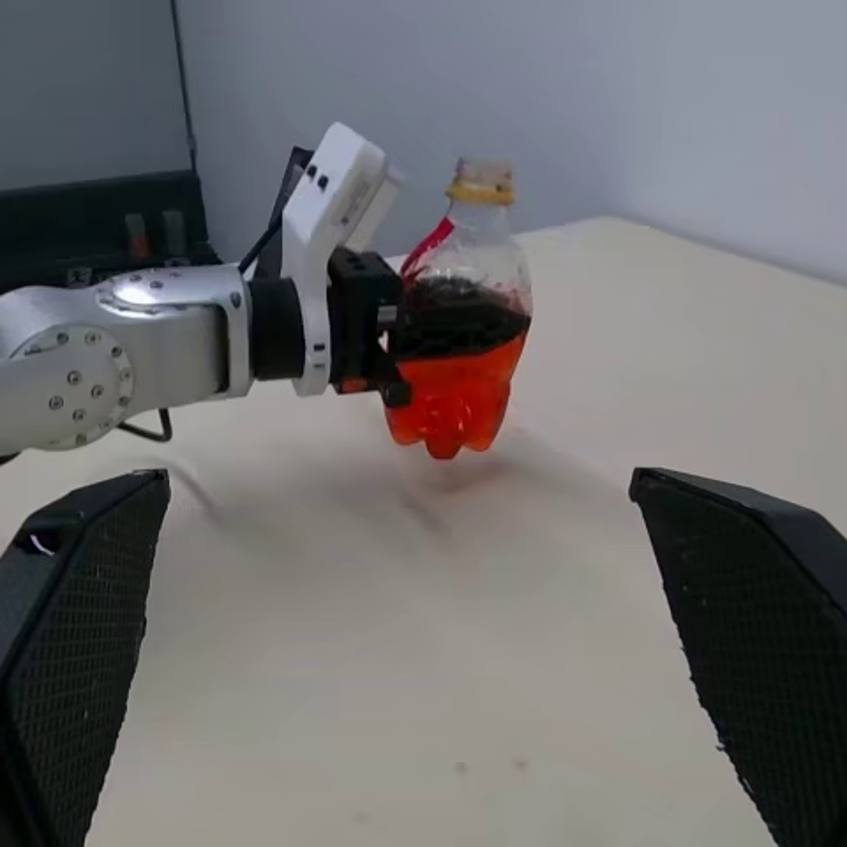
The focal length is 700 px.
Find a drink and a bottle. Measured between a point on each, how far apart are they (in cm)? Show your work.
Drink: at (454, 397), depth ~ 34.2 cm
Bottle: at (461, 320), depth ~ 31.7 cm
Offset across the image ~ 3.5 cm
Depth offset = 34.2 - 31.7 = 2.5 cm
Total distance = sqrt(offset across the image**2 + depth offset**2) = sqrt(3.5**2 + 2.5**2) = 4.3 cm
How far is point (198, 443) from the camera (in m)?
0.420
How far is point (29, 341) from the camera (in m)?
0.257
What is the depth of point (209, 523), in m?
0.362
